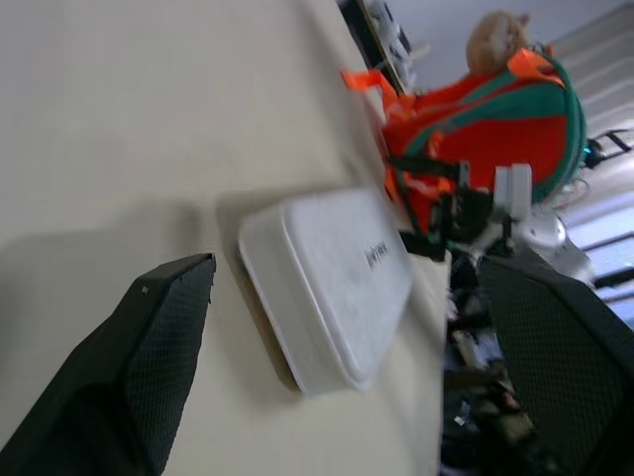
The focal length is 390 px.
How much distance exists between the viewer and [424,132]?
48.4cm

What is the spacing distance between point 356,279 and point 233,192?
7.7 cm

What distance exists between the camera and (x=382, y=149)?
54.7 cm

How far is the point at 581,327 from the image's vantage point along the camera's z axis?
0.213 feet

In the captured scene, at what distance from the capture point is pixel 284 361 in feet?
0.620

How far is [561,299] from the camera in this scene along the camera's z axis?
0.231ft

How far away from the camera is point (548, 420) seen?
0.072m

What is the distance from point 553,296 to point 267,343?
0.137 metres

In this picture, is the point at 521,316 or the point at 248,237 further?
the point at 248,237

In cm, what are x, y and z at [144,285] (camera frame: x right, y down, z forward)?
(-3.3, 0.9, 7.5)

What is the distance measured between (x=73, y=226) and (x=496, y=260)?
0.404 feet

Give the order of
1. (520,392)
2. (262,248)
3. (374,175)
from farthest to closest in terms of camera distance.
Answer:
(374,175)
(262,248)
(520,392)

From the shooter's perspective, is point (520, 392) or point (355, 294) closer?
point (520, 392)

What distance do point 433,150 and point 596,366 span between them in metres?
0.451

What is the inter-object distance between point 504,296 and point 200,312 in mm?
71

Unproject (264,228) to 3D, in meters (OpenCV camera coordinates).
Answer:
(-0.022, -0.005, 0.165)

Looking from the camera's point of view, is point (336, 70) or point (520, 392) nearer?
point (520, 392)

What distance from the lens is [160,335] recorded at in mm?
69

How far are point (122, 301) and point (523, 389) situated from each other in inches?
3.18

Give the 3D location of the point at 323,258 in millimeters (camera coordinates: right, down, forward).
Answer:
(3, 8, 176)

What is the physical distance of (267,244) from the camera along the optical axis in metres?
0.165

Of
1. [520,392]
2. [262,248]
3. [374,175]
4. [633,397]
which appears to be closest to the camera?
[633,397]

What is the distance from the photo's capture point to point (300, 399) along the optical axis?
7.55 inches
